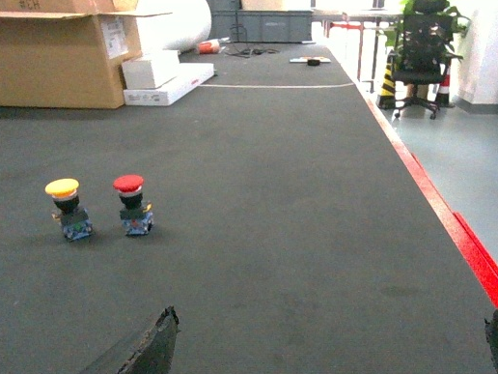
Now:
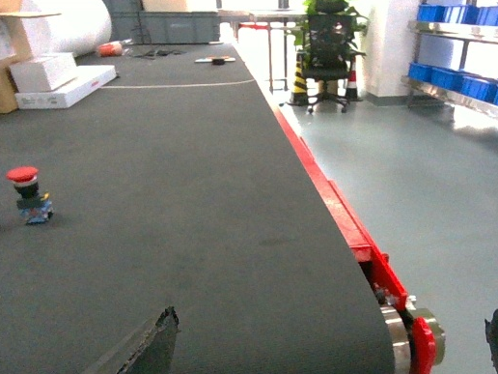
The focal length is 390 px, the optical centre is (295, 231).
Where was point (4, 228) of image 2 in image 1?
[105, 238]
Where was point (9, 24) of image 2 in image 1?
[125, 23]
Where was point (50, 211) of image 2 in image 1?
[150, 222]
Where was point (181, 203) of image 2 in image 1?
[286, 226]
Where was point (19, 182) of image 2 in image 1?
[125, 192]
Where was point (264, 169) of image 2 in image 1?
[375, 191]
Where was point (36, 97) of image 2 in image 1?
[141, 93]
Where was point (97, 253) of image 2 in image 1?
[198, 281]
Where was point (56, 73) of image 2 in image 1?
[161, 71]
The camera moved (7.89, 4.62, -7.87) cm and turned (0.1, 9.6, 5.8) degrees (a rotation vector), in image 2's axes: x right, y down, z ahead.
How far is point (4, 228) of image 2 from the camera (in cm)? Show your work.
Match in image 1: (105, 238)
Lens distortion: small
Corrected for the turn = (105, 238) rotated by (-0.1, -9.6, -5.8) degrees = (18, 264)
Disparity in y = 264 - 228 = 36 px
Pixels from centre = 264 - 231 = 33 px
Depth = (focal length * move down - pixels from centre * move ahead) / disparity = (390 * 4.62 - 33 * (-7.87)) / 36 = (1801.8 - (-259.71)) / 36 = 2061.51 / 36 = 57.3 cm
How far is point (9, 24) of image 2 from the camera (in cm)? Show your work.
Match in image 1: (125, 23)
Lens distortion: small
Corrected for the turn = (125, 23) rotated by (-0.1, -9.6, -5.8) degrees = (17, 27)
Disparity in x = 17 - 9 = 8 px, too small to triangulate
Estimated depth ≈ 115.0 cm
